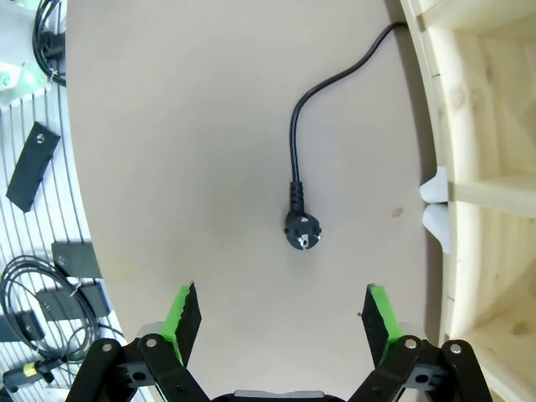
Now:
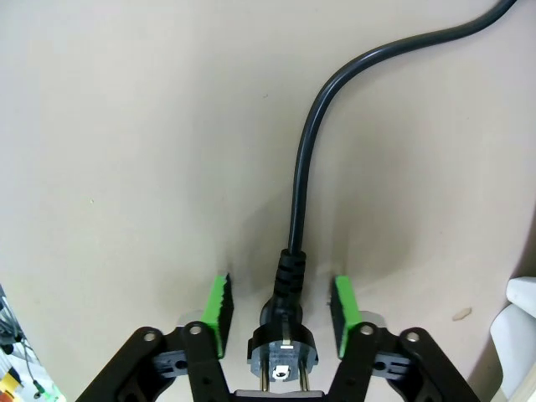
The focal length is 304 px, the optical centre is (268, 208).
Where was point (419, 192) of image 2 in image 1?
[347, 145]
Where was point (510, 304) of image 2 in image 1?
[428, 204]
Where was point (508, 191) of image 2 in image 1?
[396, 137]
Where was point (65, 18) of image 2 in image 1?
[164, 81]
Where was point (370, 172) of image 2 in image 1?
[322, 139]
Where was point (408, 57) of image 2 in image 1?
[328, 88]
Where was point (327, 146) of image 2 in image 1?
[301, 131]
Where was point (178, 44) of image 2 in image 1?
[231, 95]
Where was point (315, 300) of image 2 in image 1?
[311, 210]
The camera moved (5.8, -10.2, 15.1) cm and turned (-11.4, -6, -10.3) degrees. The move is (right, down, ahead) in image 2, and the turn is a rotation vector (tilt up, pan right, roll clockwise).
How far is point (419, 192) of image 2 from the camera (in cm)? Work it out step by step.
Same point in image 1: (347, 145)
Lens distortion: too large to triangulate
Estimated depth ≈ 14.1 cm
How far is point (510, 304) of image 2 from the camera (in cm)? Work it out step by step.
Same point in image 1: (428, 204)
Lens distortion: too large to triangulate
Estimated depth ≈ 16.7 cm
